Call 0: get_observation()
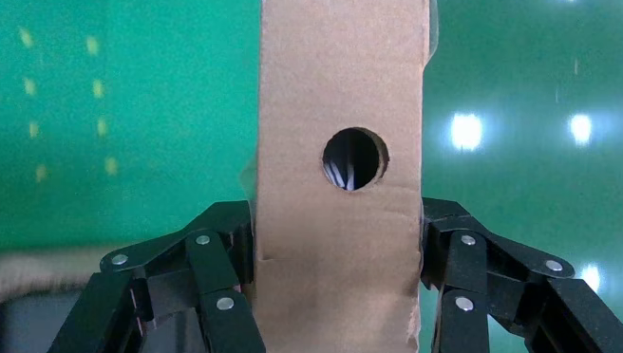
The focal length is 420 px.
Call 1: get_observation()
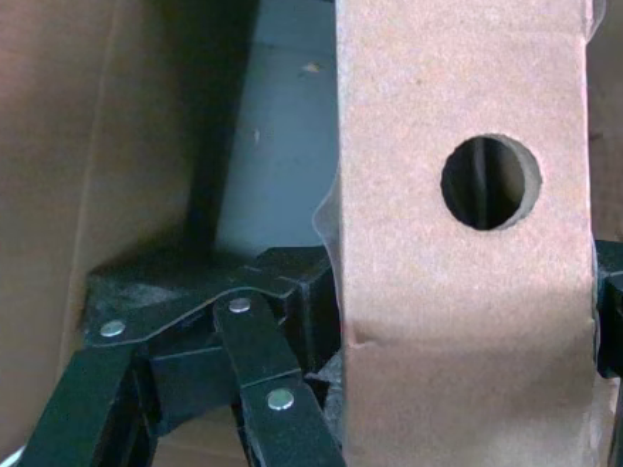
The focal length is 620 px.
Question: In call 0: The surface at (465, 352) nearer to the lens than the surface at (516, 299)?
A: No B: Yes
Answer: B

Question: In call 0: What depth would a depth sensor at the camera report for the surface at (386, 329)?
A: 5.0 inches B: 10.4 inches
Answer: A

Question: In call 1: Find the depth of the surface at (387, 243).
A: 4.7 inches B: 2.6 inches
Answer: A

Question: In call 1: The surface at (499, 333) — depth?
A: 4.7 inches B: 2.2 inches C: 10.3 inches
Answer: A

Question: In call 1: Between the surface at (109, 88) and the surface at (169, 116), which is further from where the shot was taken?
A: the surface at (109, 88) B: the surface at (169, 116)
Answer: B

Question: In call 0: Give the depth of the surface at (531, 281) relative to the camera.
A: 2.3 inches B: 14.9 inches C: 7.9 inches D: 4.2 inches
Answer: D

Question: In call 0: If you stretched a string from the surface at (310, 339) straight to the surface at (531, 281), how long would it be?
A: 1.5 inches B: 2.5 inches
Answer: B

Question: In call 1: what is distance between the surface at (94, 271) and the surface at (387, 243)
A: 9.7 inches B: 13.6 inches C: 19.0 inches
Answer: B

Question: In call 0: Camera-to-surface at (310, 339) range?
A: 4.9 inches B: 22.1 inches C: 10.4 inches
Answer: A

